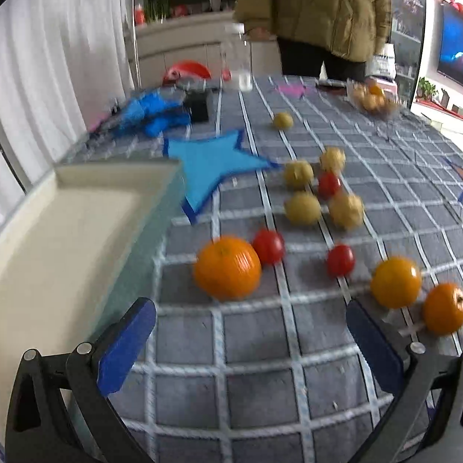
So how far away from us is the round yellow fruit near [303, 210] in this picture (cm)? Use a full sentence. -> Measured from the camera, the round yellow fruit near [303, 210] is 16.3cm away.
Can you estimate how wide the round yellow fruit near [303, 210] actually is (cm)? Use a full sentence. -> The estimated width of the round yellow fruit near [303, 210] is 2.7cm.
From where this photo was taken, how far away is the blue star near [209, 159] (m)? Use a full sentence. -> The blue star near [209, 159] has a depth from the camera of 0.240m.
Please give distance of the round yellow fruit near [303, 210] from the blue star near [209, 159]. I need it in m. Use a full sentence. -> Measured in 3D, the distance from the round yellow fruit near [303, 210] to the blue star near [209, 159] is 0.132m.
